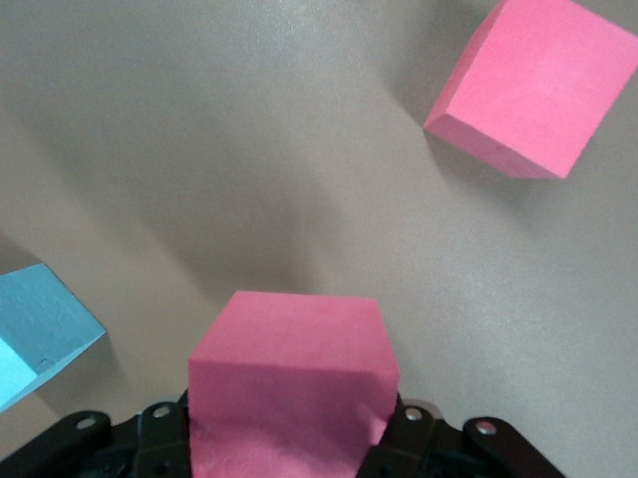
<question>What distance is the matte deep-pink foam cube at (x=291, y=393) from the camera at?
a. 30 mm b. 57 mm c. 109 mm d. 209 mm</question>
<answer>c</answer>
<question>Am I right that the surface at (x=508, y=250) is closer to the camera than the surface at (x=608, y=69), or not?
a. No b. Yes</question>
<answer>a</answer>
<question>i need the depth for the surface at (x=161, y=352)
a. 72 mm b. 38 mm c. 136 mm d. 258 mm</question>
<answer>d</answer>
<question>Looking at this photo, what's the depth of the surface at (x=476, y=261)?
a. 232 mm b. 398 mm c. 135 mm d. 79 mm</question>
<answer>a</answer>
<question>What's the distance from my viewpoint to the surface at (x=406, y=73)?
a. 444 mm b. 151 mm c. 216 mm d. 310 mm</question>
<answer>c</answer>
